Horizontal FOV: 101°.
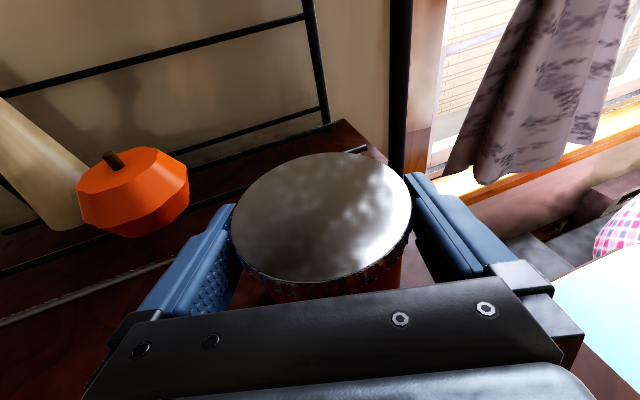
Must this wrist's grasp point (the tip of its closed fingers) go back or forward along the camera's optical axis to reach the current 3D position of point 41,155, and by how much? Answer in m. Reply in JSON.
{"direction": "forward", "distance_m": 0.039}

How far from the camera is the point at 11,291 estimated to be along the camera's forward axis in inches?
9.23

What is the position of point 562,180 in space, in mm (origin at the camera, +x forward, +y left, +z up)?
(771, -709, 57)

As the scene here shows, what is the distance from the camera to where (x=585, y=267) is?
0.461 meters

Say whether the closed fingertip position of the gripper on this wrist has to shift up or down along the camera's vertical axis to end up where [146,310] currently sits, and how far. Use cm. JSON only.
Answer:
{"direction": "down", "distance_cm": 3.0}

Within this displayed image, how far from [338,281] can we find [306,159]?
0.084 meters

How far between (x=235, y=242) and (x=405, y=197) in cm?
8.2

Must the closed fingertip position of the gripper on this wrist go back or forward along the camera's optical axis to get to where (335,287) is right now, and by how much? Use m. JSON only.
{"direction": "back", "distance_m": 0.052}

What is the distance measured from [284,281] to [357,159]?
0.271 ft

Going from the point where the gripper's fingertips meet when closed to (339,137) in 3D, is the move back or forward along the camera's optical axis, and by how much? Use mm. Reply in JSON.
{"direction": "forward", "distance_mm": 180}

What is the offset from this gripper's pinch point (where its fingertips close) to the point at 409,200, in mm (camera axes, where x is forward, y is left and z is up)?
(-31, -40, 5)

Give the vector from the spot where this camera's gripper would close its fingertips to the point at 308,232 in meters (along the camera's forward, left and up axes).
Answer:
(-0.035, 0.006, -0.009)

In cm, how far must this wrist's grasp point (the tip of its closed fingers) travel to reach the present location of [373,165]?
3.8

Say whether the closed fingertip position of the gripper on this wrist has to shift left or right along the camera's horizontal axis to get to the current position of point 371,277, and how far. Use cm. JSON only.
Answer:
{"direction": "right", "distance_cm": 2.0}

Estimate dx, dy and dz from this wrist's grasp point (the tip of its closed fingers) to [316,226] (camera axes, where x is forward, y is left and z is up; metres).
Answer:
(-0.033, 0.003, -0.006)

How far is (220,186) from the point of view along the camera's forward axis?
29.9 cm

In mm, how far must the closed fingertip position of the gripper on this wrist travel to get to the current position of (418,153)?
382

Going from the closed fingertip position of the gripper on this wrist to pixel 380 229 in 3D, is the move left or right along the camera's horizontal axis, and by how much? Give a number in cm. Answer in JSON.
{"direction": "right", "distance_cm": 2.5}

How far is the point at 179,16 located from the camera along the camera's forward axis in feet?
0.893

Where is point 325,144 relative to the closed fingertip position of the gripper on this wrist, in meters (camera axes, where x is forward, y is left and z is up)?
(0.173, -0.006, 0.074)
